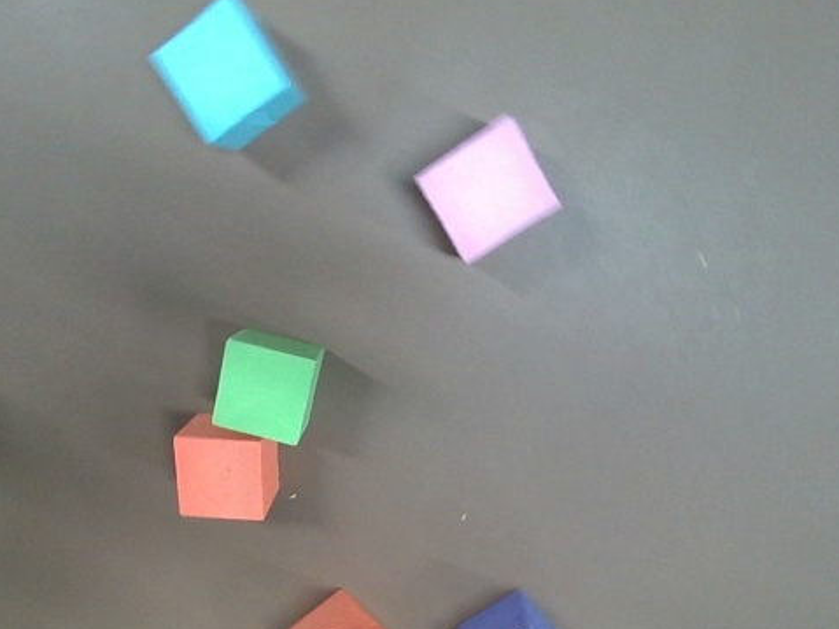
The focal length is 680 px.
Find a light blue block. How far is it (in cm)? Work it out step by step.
Position in the image: (223, 70)
Edges: (181, 106), (272, 45)
Apparent span = sqrt((272 - 181)**2 + (106 - 45)**2) = 110 px
Real span ~ 6.3 cm
Depth = focal length * real span / apparent span = 680 * 6.3 / 110 = 38.9 cm
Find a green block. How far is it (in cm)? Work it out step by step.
Position in the image: (270, 370)
Edges: (222, 375), (312, 396)
Apparent span = sqrt((312 - 222)**2 + (396 - 375)**2) = 92 px
Real span ~ 6.1 cm
Depth = focal length * real span / apparent span = 680 * 6.1 / 92 = 45.1 cm
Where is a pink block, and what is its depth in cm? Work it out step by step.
Position in the image: (489, 190)
Edges: (440, 218), (535, 159)
Apparent span = sqrt((535 - 440)**2 + (218 - 159)**2) = 112 px
Real span ~ 6.1 cm
Depth = focal length * real span / apparent span = 680 * 6.1 / 112 = 37.0 cm
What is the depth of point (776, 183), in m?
0.418
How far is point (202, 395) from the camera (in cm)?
51.4
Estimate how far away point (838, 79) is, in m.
0.399
